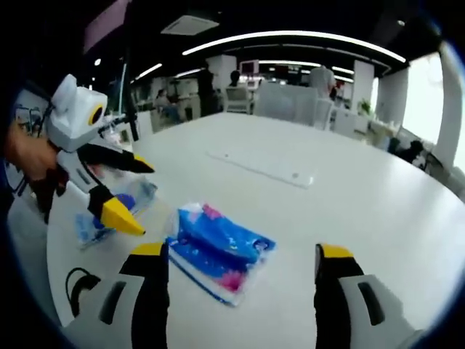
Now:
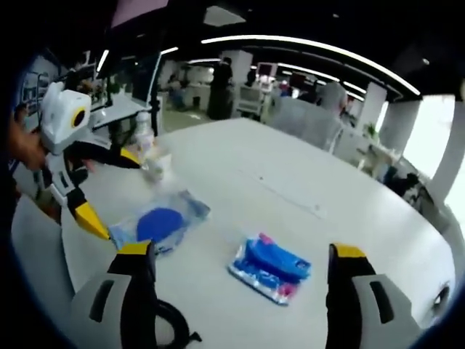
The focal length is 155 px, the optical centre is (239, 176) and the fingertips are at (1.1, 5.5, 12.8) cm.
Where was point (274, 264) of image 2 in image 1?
[217, 243]
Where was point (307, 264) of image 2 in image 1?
[271, 243]
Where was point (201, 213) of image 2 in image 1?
[149, 192]
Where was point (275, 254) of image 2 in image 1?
[221, 231]
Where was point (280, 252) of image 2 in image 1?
[230, 229]
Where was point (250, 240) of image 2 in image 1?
[185, 212]
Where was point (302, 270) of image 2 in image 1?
[261, 253]
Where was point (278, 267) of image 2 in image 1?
[223, 248]
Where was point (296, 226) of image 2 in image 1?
[262, 198]
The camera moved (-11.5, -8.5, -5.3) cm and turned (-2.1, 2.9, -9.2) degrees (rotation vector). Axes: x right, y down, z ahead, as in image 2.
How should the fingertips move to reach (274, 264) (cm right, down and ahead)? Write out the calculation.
Match in image 1: (217, 243)
Lens distortion: too large to triangulate
Estimated depth ≈ 23.1 cm
Right of the camera ≈ 6.0 cm
Down from the camera ≈ 15.1 cm
Offset = (right, down, depth) − fingertips = (6.0, 15.1, 23.1) − (1.1, 5.5, 12.8) = (4.9, 9.6, 10.3) cm
Would the fingertips close on that exact spot? no
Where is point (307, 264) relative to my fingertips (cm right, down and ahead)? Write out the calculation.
Match in image 1: (271, 243)
Lens distortion: too large to triangulate
Estimated depth ≈ 24.8 cm
Right of the camera ≈ 13.5 cm
Down from the camera ≈ 17.3 cm
Offset = (right, down, depth) − fingertips = (13.5, 17.3, 24.8) − (1.1, 5.5, 12.8) = (12.4, 11.8, 12.0) cm
Would the fingertips close on that exact spot? no
